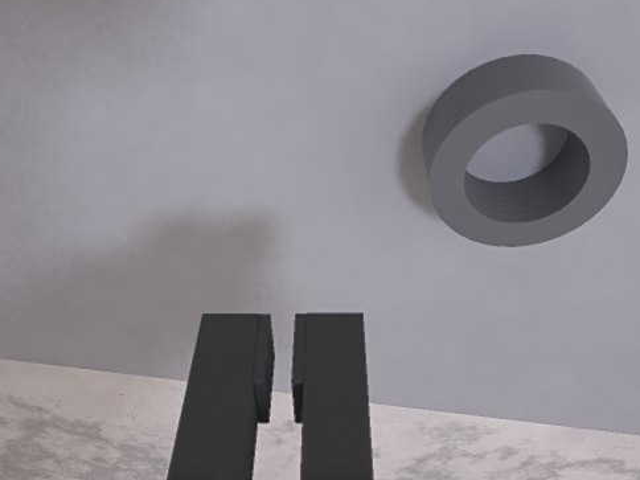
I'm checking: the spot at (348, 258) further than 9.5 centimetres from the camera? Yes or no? yes
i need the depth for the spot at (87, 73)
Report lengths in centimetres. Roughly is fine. around 16 centimetres
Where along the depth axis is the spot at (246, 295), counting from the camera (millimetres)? around 214 millimetres
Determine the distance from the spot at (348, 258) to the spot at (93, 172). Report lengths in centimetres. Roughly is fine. around 9 centimetres
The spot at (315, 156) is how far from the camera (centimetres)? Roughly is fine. around 17 centimetres
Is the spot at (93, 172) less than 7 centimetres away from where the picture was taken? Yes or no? no
